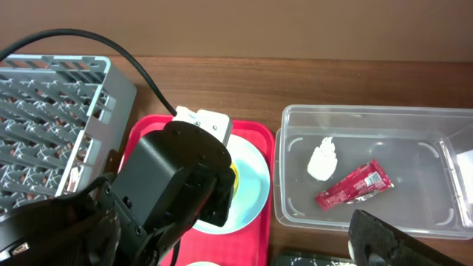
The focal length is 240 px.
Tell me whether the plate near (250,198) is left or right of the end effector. Right
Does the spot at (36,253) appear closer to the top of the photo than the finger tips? No
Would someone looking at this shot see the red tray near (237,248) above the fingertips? No
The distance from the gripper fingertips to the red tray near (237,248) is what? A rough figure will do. 35 centimetres
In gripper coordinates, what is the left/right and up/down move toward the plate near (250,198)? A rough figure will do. Right: 3 centimetres and down: 22 centimetres
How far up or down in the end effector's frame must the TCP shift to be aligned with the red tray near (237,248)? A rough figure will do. Down: 28 centimetres
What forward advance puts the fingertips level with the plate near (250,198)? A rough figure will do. 27 centimetres
